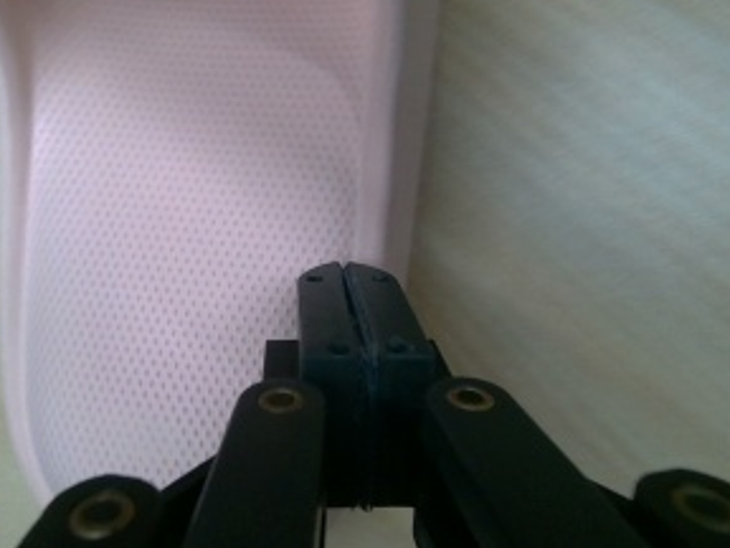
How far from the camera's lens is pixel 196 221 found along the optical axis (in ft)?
0.40

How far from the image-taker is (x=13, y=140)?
136 mm

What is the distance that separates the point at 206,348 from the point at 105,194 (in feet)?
0.14

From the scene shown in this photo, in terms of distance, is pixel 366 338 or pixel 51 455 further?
pixel 51 455

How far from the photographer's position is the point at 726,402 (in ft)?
0.46

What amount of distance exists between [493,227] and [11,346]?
129 mm

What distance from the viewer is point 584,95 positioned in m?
0.14

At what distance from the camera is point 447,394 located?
0.07 metres

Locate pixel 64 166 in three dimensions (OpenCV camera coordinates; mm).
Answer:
(-73, -26, 125)

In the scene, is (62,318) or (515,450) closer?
(515,450)

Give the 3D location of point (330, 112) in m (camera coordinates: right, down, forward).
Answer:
(-0.008, -0.038, 0.129)

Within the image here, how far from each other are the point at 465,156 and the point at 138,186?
7.9 centimetres

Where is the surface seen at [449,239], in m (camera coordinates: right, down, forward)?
(0.020, -0.008, 0.138)

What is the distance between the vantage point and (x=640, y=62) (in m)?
0.14

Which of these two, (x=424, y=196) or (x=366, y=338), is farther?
(x=424, y=196)

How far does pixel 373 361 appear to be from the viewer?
0.08m

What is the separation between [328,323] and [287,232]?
42mm

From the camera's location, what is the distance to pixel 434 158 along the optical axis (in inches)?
5.42

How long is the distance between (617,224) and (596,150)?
0.060 feet

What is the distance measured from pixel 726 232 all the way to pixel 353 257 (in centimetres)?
8.8

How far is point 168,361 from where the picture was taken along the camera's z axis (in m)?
0.12
